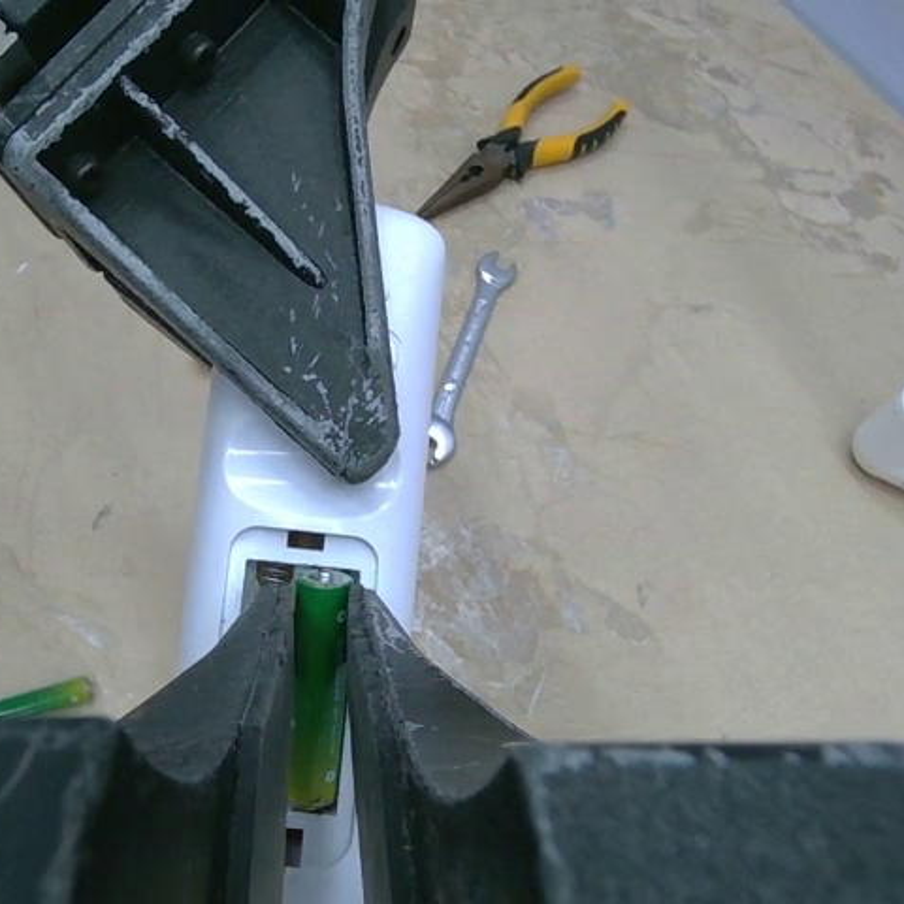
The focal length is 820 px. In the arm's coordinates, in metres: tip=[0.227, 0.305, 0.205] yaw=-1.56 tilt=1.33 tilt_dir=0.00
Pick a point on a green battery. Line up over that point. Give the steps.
Green battery: at (321, 584)
Going straight down, the gripper lands at: (289, 776)
Error right in the picture ~ -0.001 m
Error up in the picture ~ 0.002 m
Picture right, in the arm's axes = (cos(yaw), sin(yaw)) = (cos(-1.56), sin(-1.56)) = (0.011, -1.000)
Picture up, in the arm's axes = (-sin(yaw), cos(yaw)) = (1.000, 0.011)
Move = error right * picture right + error up * picture up = -0.001 * (0.011, -1.000) + 0.002 * (1.000, 0.011) = (0.002, 0.001) m
Goal = tip + move = (0.227, 0.305) + (0.002, 0.001) = (0.229, 0.306) m
Length of the move = sqrt(0.002**2 + 0.001**2) = 0.002 m
Lined up already (within 0.02 m)? 0.002 < 0.02, so yes
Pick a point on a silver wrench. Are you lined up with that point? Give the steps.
Silver wrench: at (498, 277)
Going straight down, the gripper lands at: (289, 776)
Error right in the picture ~ 0.103 m
Error up in the picture ~ 0.250 m
Picture right, in the arm's axes = (cos(yaw), sin(yaw)) = (cos(-1.56), sin(-1.56)) = (0.011, -1.000)
Picture up, in the arm's axes = (-sin(yaw), cos(yaw)) = (1.000, 0.011)
Move = error right * picture right + error up * picture up = 0.103 * (0.011, -1.000) + 0.250 * (1.000, 0.011) = (0.251, -0.100) m
Goal = tip + move = (0.227, 0.305) + (0.251, -0.100) = (0.478, 0.205) m
Length of the move = sqrt(0.251**2 + (-0.100)**2) = 0.270 m
Lined up (within 0.02 m)? 0.270 >= 0.02, so no
